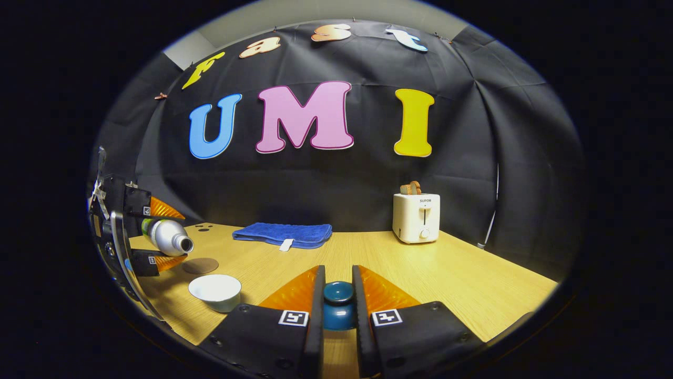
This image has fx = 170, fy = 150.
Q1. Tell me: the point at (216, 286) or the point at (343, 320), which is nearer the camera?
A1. the point at (343, 320)

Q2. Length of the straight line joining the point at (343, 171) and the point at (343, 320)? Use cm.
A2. about 57.6cm

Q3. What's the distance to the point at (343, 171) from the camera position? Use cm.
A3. about 62.5cm

